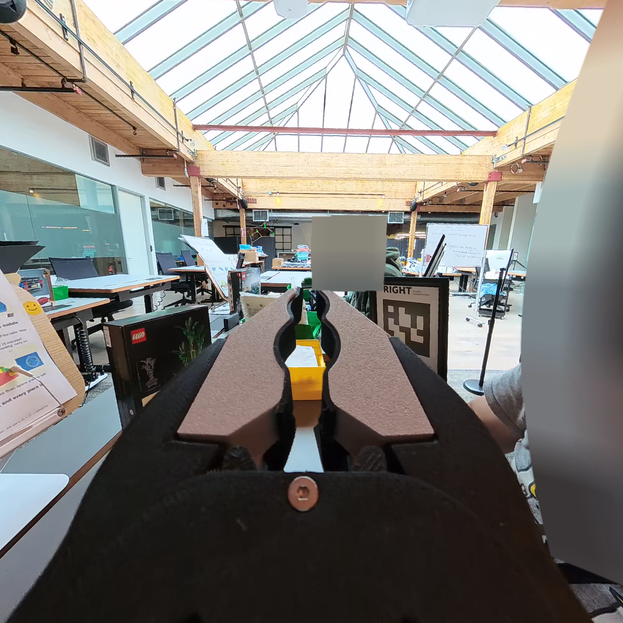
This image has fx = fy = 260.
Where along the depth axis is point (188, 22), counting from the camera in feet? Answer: 13.5 feet
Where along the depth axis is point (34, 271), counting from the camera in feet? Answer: 5.6 feet
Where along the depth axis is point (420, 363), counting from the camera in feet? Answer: 0.3 feet
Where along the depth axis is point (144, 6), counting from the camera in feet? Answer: 11.9 feet
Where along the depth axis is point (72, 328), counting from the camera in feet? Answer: 8.3 feet
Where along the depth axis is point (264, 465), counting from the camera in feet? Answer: 1.5 feet
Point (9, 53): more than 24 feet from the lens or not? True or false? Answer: False
